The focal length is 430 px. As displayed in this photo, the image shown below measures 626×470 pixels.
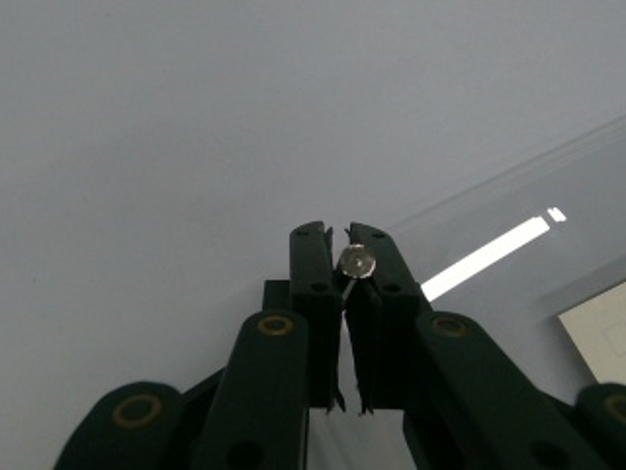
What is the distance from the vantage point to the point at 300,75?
0.150 m

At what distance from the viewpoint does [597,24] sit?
17.3 cm

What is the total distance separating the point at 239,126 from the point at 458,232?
83mm

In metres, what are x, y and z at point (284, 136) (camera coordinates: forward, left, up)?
(0.145, 0.010, 0.034)

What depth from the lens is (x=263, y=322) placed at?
0.243ft

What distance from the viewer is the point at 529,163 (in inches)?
6.16

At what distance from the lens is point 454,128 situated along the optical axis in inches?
6.10

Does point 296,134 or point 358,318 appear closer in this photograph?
point 358,318

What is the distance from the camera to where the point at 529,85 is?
0.163m

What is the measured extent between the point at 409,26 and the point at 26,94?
137mm

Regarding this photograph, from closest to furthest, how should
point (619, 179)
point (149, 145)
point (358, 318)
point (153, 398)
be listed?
1. point (153, 398)
2. point (358, 318)
3. point (149, 145)
4. point (619, 179)

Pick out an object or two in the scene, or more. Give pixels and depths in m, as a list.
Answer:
- small round-headed metal pin (357,261): 0.089 m

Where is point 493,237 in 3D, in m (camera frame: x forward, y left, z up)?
(0.149, -0.062, -0.001)

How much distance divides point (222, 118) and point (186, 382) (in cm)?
8.6

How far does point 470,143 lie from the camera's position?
155 mm

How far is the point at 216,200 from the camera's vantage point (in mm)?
137

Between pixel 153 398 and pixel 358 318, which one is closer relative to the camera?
pixel 153 398

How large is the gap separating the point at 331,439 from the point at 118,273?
79mm
